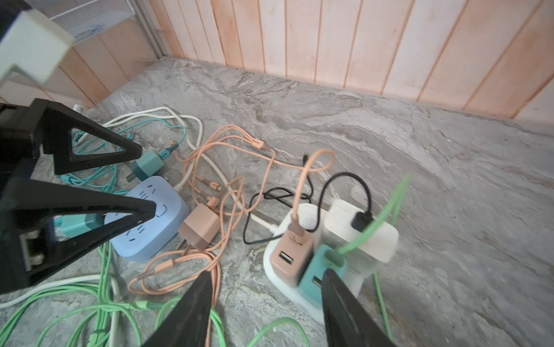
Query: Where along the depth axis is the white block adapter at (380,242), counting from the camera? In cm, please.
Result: About 15.3 cm.
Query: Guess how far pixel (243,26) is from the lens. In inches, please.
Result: About 18.8 in.
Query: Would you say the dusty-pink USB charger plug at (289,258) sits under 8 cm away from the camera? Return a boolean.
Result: False
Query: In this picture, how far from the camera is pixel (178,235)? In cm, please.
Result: About 28.1 cm.
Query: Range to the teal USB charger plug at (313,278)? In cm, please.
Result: About 15.8 cm.
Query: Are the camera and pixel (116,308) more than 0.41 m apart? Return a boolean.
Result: False
